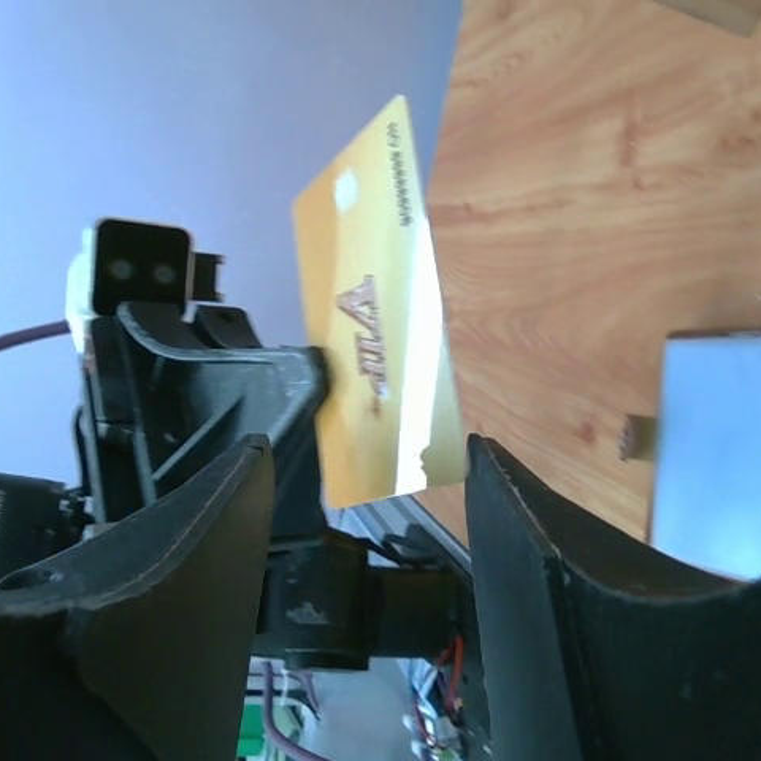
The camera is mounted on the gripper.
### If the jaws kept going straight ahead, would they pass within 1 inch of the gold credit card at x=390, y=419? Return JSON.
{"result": true}

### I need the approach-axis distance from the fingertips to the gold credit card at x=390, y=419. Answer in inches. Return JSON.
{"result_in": 0.3}

